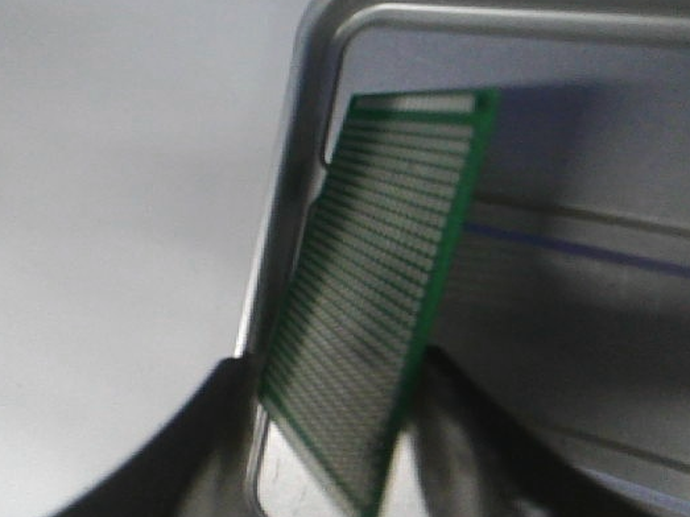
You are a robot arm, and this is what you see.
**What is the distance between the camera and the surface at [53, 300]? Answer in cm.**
Depth: 18.8 centimeters.

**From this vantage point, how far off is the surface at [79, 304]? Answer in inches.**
The surface at [79, 304] sits about 7.2 inches away.

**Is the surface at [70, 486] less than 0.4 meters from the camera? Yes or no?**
Yes

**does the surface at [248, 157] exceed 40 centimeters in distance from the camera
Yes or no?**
No

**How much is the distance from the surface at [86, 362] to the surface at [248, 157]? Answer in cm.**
That's roughly 7.6 centimeters.

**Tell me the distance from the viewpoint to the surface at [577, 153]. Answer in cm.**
Approximately 13.0 centimeters.

